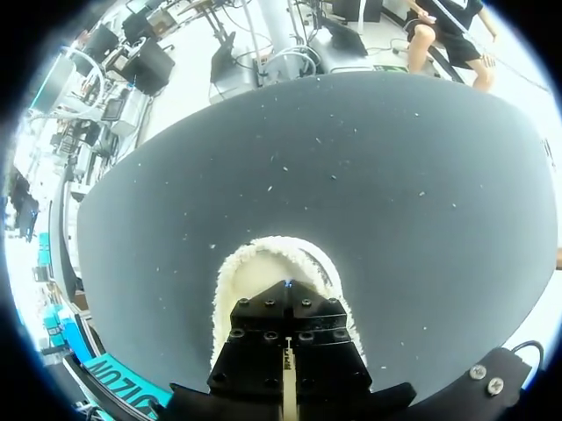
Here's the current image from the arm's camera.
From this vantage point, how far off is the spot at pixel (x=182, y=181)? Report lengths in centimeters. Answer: 17.9 cm
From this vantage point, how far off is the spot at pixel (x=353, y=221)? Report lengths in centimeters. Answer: 14.1 cm
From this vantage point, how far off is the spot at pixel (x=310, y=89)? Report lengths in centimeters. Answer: 17.6 cm
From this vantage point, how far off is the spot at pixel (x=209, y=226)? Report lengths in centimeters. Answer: 16.1 cm
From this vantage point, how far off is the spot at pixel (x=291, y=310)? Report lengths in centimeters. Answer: 8.0 cm
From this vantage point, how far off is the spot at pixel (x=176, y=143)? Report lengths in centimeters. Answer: 19.4 cm
